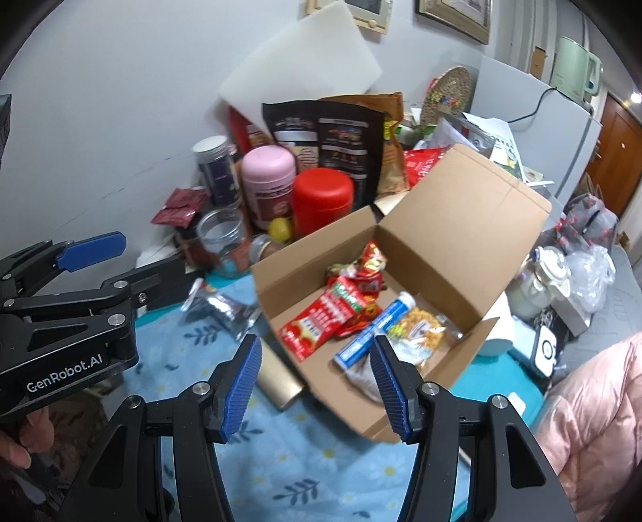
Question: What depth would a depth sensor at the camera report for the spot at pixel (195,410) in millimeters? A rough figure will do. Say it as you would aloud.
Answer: Sixty-three millimetres.

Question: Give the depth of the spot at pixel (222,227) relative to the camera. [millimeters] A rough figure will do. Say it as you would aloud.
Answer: Three hundred ninety-six millimetres.

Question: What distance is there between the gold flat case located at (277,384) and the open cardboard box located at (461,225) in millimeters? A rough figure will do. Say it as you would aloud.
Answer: Three hundred fifty-six millimetres.

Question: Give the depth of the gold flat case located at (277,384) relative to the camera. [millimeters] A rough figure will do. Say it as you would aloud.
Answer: Two hundred ninety-six millimetres.

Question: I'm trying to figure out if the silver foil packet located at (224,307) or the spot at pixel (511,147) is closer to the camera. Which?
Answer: The silver foil packet located at (224,307).

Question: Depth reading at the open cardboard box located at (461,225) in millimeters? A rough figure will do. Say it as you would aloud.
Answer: Three hundred thirty-five millimetres.

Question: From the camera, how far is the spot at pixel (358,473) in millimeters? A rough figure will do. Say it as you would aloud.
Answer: Two hundred forty-eight millimetres.

